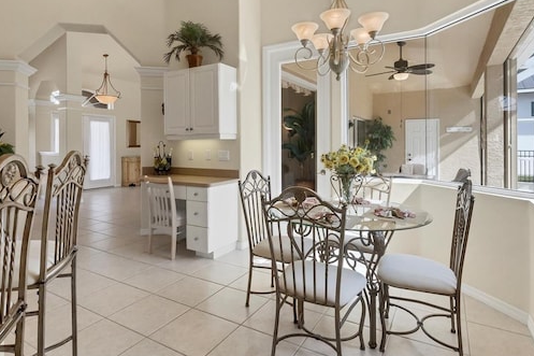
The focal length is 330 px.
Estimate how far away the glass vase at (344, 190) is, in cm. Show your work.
Opposite edges: (330, 183), (361, 183)
Physical size ~ 24.1 cm
Size in pixels = 361 - 330 = 31 px
Distance = focal length * physical size / size in pixels = 330 * 24.1 / 31 = 256.5 cm
